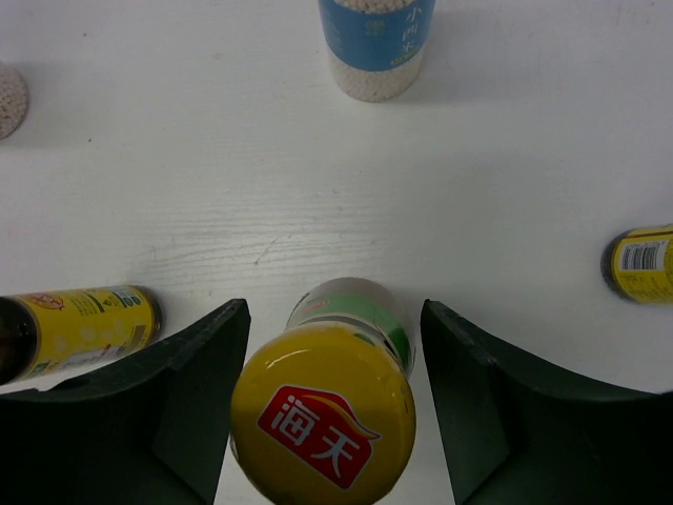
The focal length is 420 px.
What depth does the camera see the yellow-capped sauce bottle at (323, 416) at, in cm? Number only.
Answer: 6.8
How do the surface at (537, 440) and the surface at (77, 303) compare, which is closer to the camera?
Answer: surface at (537, 440)
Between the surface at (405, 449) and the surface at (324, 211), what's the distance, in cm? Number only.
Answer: 20.1
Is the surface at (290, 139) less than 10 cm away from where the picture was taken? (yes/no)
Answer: no
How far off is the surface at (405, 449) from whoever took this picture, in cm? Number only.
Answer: 6.8
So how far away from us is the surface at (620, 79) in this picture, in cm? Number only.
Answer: 24.9
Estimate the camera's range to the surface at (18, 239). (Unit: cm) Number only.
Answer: 27.8
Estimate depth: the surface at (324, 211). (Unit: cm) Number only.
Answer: 26.0
